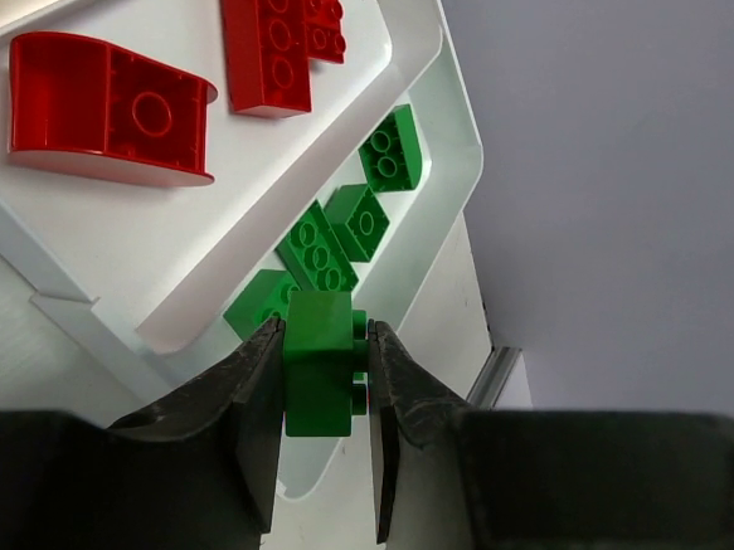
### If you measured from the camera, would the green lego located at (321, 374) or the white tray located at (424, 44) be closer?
the green lego

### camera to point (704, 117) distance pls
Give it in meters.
roughly 0.371 m

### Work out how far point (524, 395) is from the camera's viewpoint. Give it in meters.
roughly 0.594 m

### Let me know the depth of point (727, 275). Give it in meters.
roughly 0.425 m

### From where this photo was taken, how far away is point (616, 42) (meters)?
roughly 0.369 m

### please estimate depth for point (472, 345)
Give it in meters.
roughly 0.474 m

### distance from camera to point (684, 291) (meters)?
roughly 0.450 m

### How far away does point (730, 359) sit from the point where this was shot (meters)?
roughly 0.465 m

